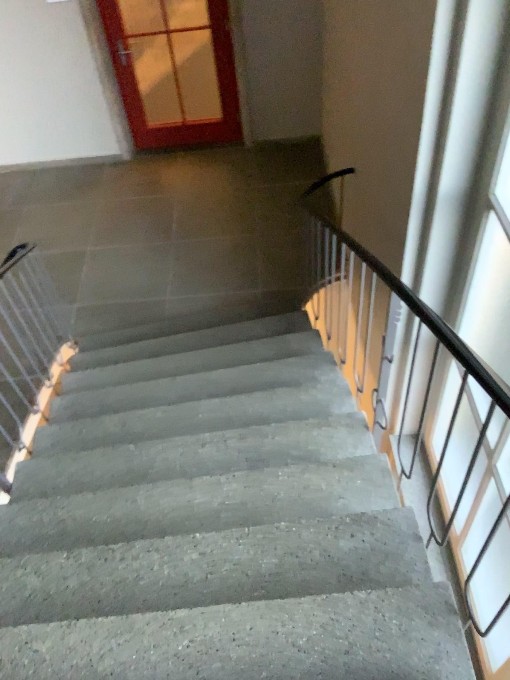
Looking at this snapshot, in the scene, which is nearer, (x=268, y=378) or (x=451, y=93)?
(x=451, y=93)

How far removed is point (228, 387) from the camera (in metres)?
3.31

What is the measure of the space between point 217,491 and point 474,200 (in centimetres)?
154

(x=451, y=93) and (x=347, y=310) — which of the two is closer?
(x=451, y=93)

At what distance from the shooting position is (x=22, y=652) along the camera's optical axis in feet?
5.85

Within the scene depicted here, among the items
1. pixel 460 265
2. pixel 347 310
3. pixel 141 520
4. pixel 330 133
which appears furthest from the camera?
pixel 330 133

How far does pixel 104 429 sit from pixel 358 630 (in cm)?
171

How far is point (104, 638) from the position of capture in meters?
1.80

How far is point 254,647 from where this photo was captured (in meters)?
1.73

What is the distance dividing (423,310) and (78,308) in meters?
3.11

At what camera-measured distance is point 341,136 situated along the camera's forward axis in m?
4.24

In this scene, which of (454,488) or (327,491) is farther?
(454,488)

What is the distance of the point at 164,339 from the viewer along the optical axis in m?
4.07

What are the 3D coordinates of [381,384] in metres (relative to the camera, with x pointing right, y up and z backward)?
(0.63, -0.22, -3.01)

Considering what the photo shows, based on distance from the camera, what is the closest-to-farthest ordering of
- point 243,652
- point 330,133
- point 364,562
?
point 243,652, point 364,562, point 330,133

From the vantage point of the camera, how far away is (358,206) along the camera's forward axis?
11.9 ft

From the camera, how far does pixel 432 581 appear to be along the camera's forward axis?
6.20 ft

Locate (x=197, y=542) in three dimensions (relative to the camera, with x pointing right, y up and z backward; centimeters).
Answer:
(-20, -71, -213)

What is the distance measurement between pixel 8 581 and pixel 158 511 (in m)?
0.57

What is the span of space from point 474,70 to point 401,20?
591 millimetres

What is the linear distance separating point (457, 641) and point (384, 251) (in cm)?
196

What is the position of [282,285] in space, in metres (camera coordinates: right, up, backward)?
(0.21, 0.42, -4.61)

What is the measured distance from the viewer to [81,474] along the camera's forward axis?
2.68 m
